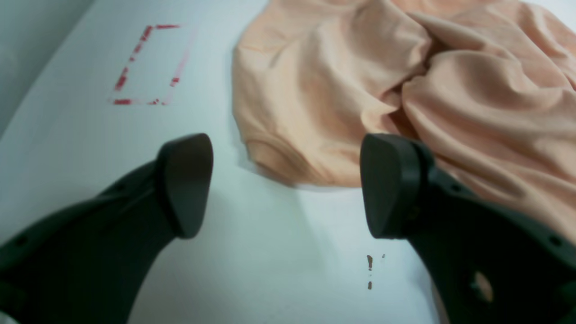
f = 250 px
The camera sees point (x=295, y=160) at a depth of 8.0 inches.
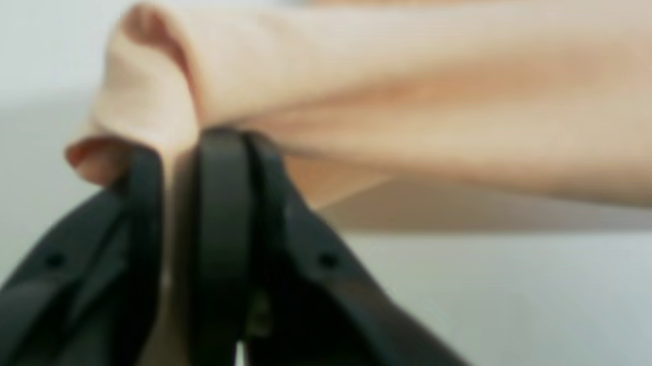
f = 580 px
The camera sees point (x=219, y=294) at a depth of 3.7 inches.
